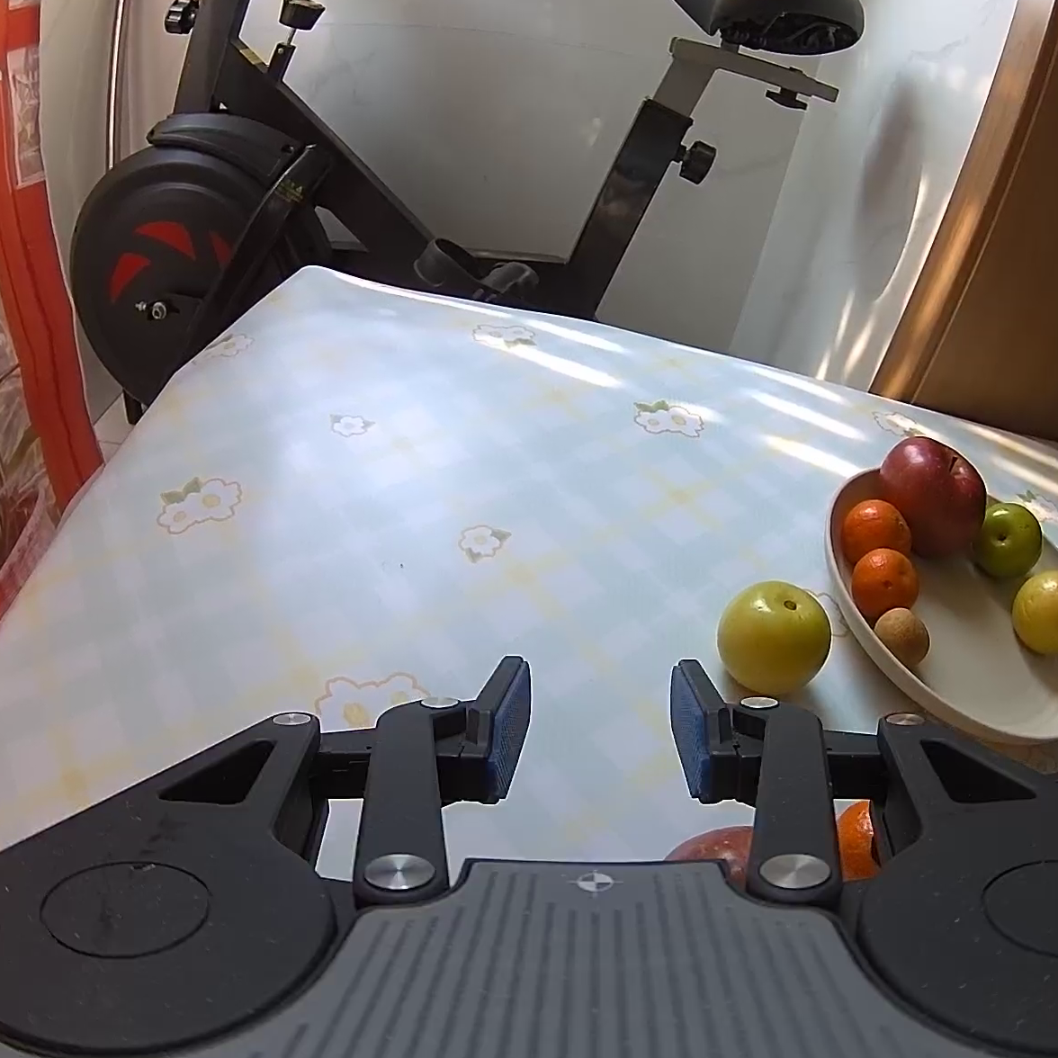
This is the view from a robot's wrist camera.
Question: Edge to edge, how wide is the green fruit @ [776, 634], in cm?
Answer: 4.8 cm or so.

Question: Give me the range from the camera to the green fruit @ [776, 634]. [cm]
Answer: Estimated at 25.9 cm.

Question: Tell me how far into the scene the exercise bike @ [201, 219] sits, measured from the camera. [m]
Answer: Its depth is about 0.723 m.

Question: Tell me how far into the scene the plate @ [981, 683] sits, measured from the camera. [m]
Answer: Looks like 0.301 m.

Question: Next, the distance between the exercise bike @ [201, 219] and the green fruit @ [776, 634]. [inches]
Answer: approx 34.6 in

